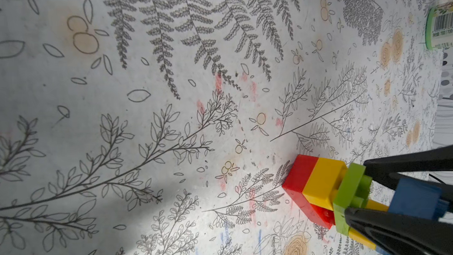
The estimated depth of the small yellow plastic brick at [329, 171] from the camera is 155 mm.
